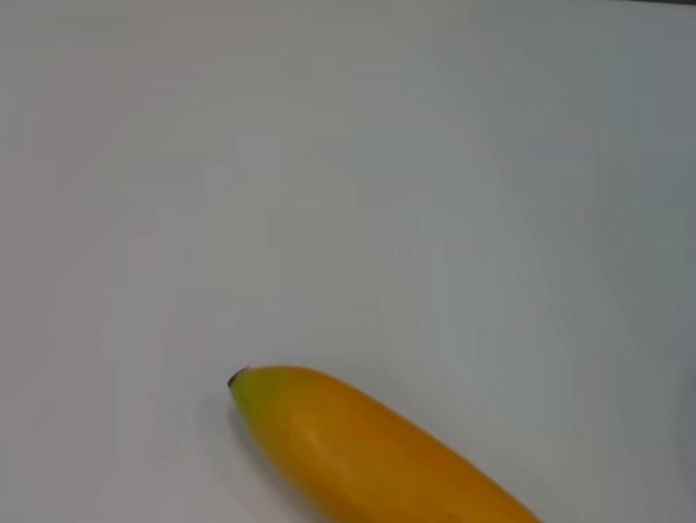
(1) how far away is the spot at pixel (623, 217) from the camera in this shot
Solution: 33.9 centimetres.
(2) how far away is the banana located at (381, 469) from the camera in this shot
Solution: 20.4 centimetres.
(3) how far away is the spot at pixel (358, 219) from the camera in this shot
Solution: 32.3 centimetres.
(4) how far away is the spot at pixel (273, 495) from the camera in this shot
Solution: 23.1 centimetres.
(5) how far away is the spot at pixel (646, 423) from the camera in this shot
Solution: 26.5 centimetres.
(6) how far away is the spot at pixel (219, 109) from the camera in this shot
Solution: 36.3 centimetres.
